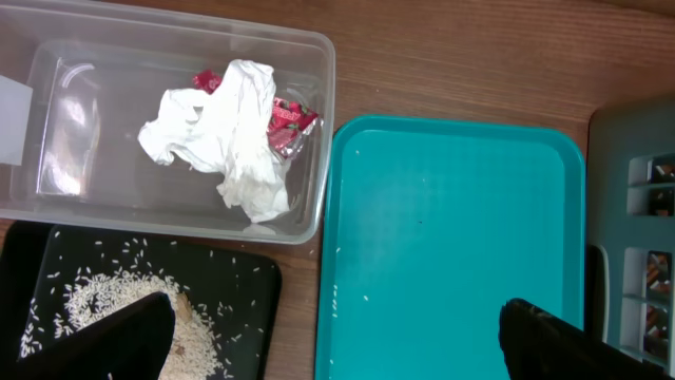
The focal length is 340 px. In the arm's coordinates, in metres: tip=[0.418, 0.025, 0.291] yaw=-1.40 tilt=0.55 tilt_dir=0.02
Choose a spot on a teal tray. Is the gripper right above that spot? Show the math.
Teal tray: at (454, 227)
Spot straight below the gripper: (313, 242)
Error right in the picture: about 0.164 m
Error up in the picture: about 0.018 m
Picture right, in the arm's axes = (cos(yaw), sin(yaw)) = (cos(-1.40), sin(-1.40)) = (0.170, -0.985)
Picture up, in the arm's axes = (-sin(yaw), cos(yaw)) = (0.985, 0.170)
Move = error right * picture right + error up * picture up = 0.164 * (0.170, -0.985) + 0.018 * (0.985, 0.170) = (0.046, -0.158) m
Target = tip + move = (0.418, 0.025) + (0.046, -0.158) = (0.464, -0.133) m
Distance to move = sqrt(0.046^2 + (-0.158)^2) = 0.165 m
Lined up (within 0.02 m)? 0.165 >= 0.02, so no
